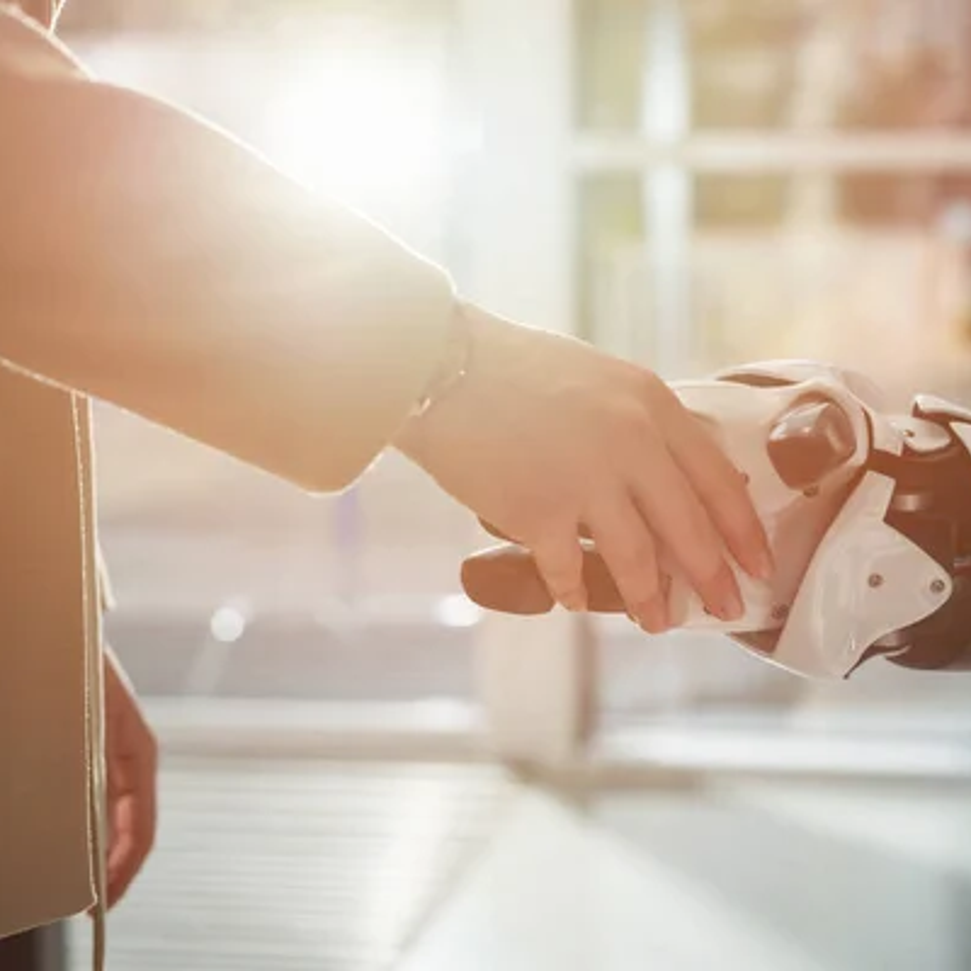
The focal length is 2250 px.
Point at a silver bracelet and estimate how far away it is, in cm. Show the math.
Location: (450, 365)
Edges: (421, 416), (467, 316)
Apparent span = sqrt((467 - 421)^2 + (416 - 316)^2) = 110 px
Physical span: about 4.7 cm
Depth = focal length * physical span / apparent span = 2250 * 4.7 / 110 = 96.1 cm
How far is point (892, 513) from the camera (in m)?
1.087
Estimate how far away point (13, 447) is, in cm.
113.1
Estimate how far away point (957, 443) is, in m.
1.115
